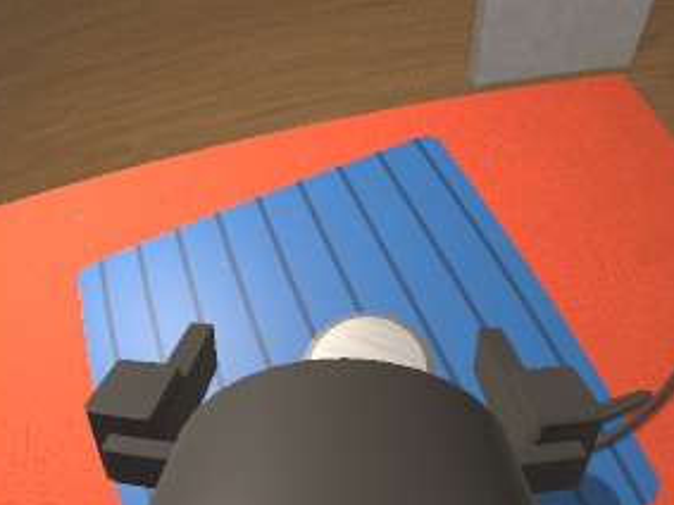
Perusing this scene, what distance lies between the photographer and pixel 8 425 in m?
0.32

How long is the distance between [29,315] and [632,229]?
502mm

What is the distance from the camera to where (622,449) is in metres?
0.27

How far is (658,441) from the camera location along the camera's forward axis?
0.27 metres

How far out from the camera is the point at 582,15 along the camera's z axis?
1.50m

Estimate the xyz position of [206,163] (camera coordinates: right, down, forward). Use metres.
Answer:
(-0.117, -0.078, 0.429)

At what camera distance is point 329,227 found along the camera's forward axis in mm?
381

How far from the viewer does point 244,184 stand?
1.352 feet

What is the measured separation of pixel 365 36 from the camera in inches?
76.30

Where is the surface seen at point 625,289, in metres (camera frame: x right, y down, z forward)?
(0.215, 0.030, 0.330)

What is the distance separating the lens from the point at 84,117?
6.105 ft

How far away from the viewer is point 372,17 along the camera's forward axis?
2009mm

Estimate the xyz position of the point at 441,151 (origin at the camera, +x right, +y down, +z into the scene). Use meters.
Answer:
(0.089, -0.085, 0.410)
